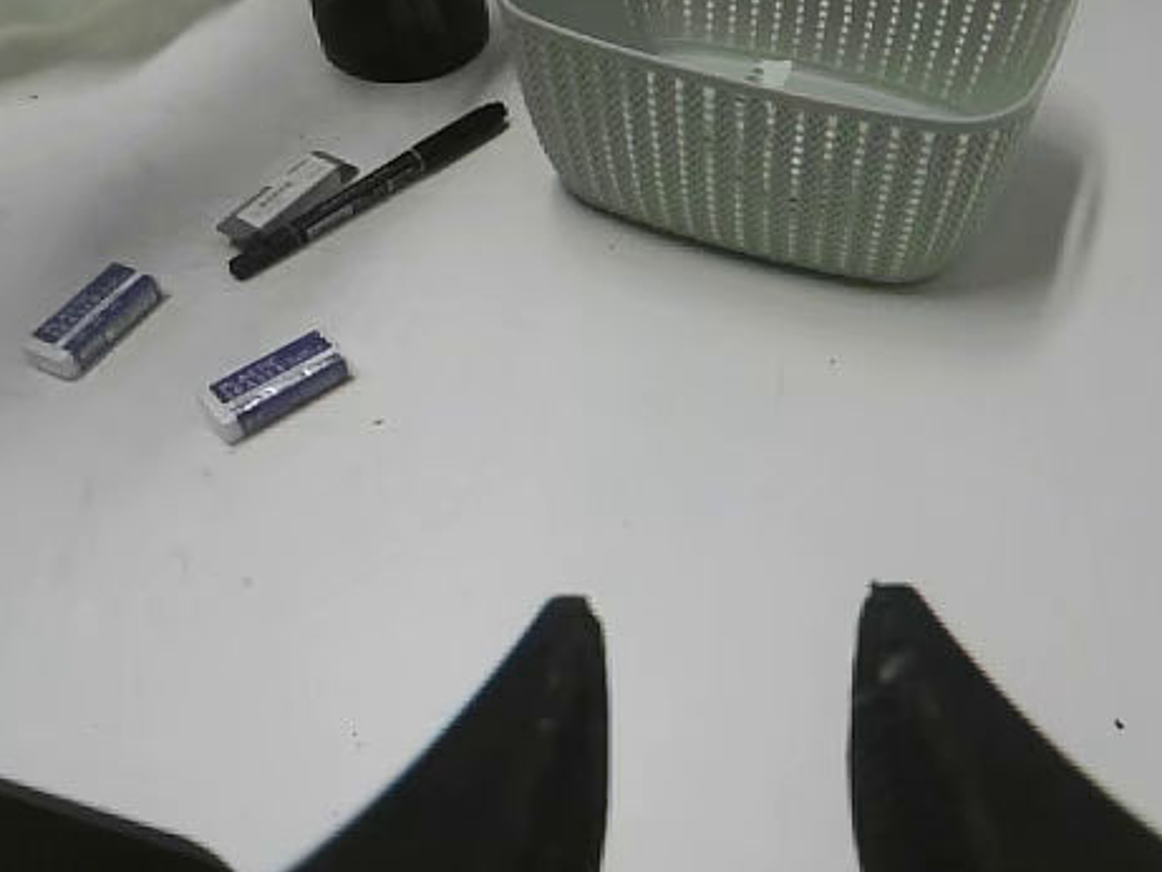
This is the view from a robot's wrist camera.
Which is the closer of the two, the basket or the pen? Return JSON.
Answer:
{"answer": "basket"}
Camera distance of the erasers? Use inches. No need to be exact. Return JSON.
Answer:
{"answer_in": 17}
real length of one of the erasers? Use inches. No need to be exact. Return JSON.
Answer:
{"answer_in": 2}
